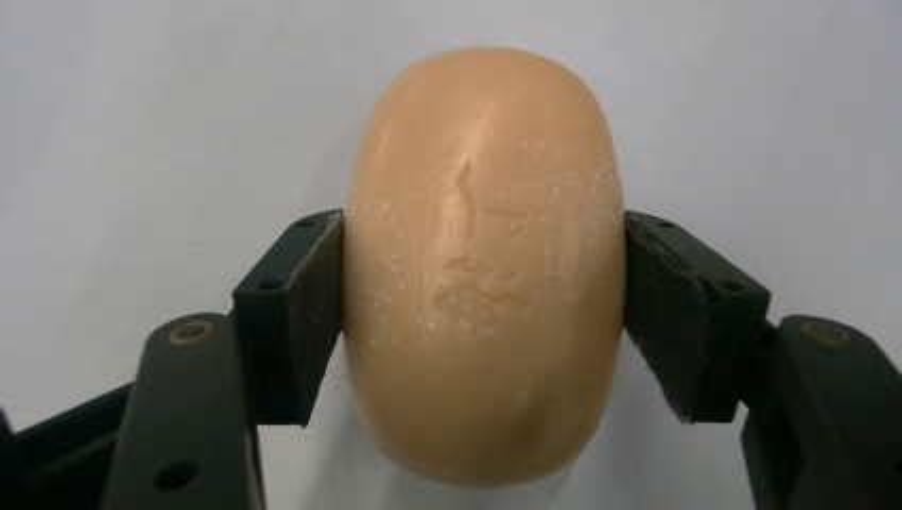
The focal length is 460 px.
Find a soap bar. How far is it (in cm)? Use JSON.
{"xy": [483, 273], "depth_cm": 8.3}
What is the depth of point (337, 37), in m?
0.136
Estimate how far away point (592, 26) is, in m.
0.133
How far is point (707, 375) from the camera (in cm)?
7.5
